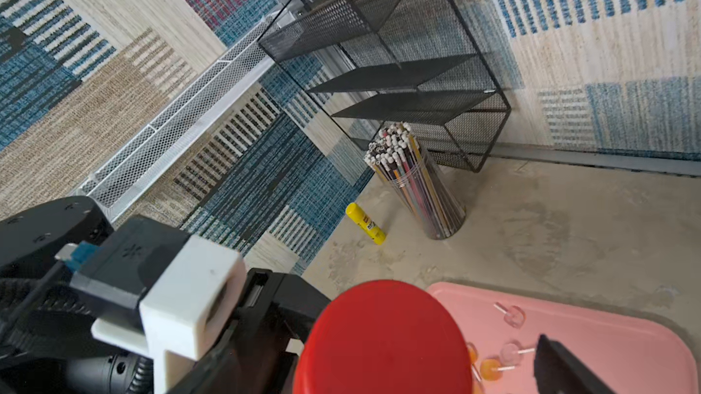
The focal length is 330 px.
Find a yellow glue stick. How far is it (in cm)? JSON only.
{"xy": [353, 210], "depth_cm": 60.1}
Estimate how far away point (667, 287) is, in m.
0.35
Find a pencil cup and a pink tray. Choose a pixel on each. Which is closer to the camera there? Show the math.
Pencil cup: at (438, 210), depth ≈ 52.5 cm
Pink tray: at (636, 354), depth ≈ 32.1 cm
Comparison: 32.1 < 52.5
Closer to the camera: pink tray
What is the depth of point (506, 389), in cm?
36.5
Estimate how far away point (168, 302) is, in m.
0.11
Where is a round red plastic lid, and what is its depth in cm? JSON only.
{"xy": [382, 383], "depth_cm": 8.4}
